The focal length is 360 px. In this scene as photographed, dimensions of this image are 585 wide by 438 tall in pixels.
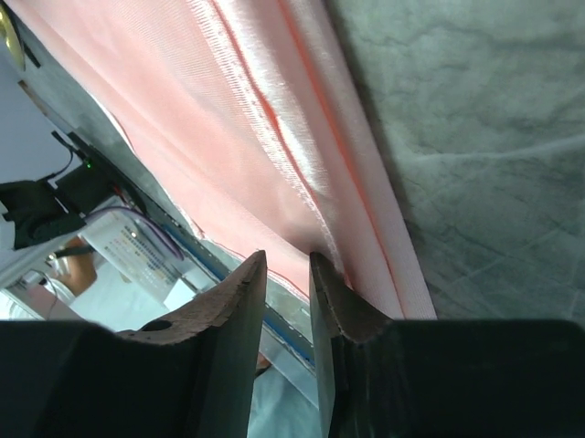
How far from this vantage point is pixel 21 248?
0.461m

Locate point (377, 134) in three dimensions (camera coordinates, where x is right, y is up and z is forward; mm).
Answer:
(17, 18, 78)

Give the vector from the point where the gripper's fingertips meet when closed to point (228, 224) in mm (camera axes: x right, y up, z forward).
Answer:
(-38, 14, 74)

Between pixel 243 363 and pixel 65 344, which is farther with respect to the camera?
pixel 243 363

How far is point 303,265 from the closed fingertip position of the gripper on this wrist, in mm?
23

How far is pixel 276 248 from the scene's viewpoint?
18.3 centimetres

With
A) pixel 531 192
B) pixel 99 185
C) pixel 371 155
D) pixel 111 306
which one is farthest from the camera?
pixel 111 306

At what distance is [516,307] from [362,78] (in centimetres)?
6.3

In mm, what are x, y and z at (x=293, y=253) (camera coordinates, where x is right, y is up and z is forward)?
(-3, -17, 168)

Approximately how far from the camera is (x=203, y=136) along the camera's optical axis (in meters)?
0.152

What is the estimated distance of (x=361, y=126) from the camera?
3.08 inches

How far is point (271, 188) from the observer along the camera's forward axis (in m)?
0.139

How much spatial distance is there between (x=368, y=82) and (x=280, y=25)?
0.071 ft

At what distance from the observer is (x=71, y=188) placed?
1.620ft

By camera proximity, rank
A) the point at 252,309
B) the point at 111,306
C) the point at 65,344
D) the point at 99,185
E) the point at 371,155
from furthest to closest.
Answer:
the point at 111,306 → the point at 99,185 → the point at 252,309 → the point at 371,155 → the point at 65,344

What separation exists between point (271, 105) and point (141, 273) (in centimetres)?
103.4

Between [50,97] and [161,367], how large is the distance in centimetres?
56.2

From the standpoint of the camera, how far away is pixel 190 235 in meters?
0.396

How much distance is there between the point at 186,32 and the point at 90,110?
27.5cm

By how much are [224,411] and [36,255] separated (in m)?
0.888

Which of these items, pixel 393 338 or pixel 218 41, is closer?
pixel 393 338

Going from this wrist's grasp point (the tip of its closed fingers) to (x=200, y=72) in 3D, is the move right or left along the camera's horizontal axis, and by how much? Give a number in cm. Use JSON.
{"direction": "left", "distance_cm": 2.7}

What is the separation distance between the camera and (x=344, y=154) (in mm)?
90

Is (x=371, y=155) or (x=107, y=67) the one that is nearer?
(x=371, y=155)

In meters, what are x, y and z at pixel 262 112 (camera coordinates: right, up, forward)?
(-0.010, 0.027, 0.094)

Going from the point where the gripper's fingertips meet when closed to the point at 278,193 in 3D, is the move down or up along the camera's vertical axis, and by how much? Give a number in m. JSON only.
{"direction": "up", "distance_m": 0.027}

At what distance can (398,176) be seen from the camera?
82 millimetres
